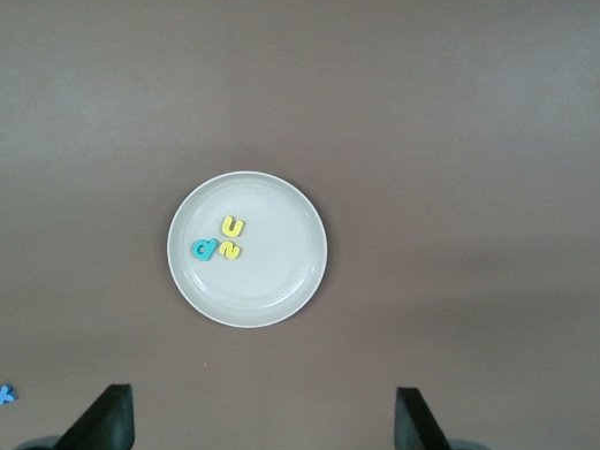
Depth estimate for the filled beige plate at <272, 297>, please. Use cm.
58.0 cm

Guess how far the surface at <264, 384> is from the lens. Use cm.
60.4 cm

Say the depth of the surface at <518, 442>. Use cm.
61.9 cm

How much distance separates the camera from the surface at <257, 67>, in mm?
548 mm

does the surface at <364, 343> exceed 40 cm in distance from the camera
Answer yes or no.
yes

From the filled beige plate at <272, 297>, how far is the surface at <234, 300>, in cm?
5.0 cm

